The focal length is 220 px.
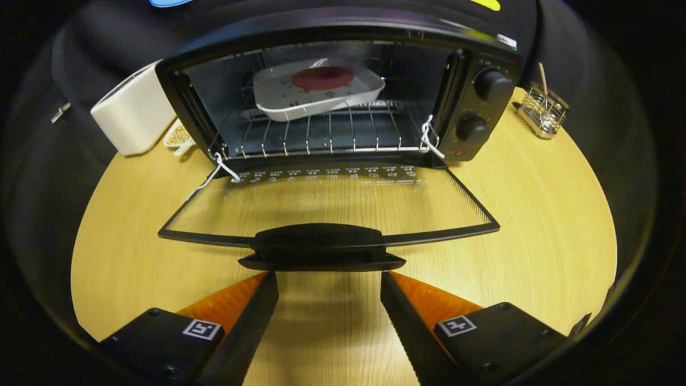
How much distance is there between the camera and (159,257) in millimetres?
200

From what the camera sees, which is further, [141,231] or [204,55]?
[141,231]

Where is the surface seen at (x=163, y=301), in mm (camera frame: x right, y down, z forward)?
(-206, 151, 169)

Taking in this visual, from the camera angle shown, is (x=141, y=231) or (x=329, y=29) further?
(x=141, y=231)

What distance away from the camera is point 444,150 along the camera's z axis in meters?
0.250

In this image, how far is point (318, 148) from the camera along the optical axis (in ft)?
0.788

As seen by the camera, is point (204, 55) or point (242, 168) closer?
point (204, 55)

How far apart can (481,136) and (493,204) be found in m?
0.104

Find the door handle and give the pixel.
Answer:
(321, 247)

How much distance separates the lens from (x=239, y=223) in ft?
0.760

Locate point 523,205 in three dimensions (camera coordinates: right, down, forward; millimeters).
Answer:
(255, 24, 240)

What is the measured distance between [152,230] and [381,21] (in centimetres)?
36.6

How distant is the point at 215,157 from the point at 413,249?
9.29 inches

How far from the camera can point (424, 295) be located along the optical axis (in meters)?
0.110

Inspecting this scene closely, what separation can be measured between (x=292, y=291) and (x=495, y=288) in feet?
0.715

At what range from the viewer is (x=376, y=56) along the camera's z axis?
324 mm

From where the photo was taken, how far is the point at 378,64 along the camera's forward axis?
1.095 feet

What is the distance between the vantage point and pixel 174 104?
0.141 metres
